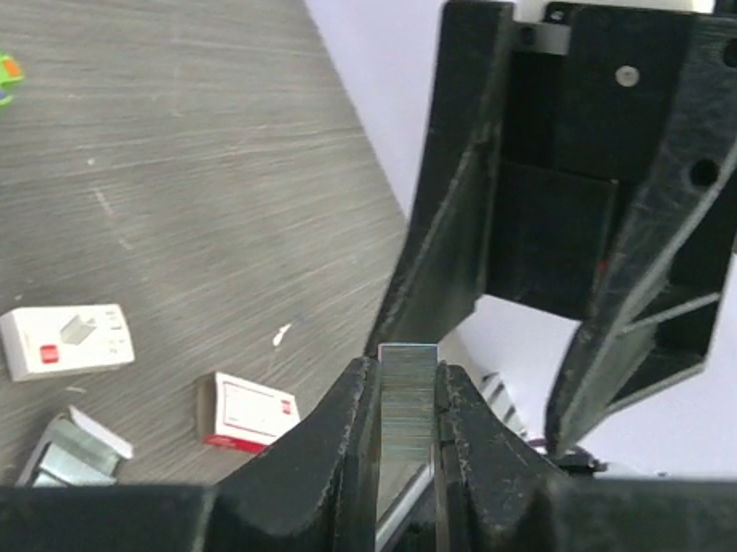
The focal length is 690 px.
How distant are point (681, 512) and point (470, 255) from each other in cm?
19.0

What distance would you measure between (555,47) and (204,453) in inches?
11.27

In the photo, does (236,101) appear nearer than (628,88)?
No

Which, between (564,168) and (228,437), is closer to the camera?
(564,168)

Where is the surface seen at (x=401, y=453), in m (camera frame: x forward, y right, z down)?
(0.150, 0.007, 0.039)

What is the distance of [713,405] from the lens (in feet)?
2.231

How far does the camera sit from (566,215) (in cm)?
22.1

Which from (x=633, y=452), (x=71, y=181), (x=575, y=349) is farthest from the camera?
(x=633, y=452)

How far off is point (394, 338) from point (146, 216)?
0.279 meters

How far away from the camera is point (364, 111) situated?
755 millimetres

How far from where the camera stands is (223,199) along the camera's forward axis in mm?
491

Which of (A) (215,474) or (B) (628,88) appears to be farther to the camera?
(A) (215,474)

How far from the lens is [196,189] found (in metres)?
0.472

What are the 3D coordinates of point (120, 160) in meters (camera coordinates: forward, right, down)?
(0.424, -0.147, -0.068)

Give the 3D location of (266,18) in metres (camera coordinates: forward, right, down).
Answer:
(0.646, -0.092, -0.235)

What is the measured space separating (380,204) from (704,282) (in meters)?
0.514

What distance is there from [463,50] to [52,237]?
247mm

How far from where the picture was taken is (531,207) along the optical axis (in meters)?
0.225

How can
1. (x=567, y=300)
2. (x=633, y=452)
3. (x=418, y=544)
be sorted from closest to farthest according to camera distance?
(x=567, y=300) → (x=418, y=544) → (x=633, y=452)

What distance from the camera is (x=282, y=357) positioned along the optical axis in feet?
1.562

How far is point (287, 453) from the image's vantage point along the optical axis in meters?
0.093

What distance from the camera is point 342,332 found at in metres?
0.550

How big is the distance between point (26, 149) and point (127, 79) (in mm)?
108
